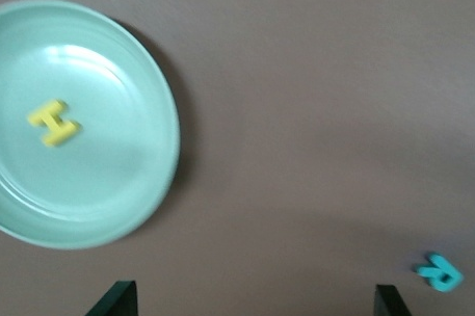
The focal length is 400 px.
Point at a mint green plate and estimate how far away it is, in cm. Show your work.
Pixel: (78, 193)
Edges: (62, 1), (62, 247)
Size in the image = 247 - 1 = 246 px
True size ≈ 19.8 cm
Depth = focal length × true size / size in the image = 400 × 19.8 / 246 = 32.2 cm
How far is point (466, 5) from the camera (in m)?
0.33
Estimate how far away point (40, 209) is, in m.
0.35
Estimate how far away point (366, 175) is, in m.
0.35
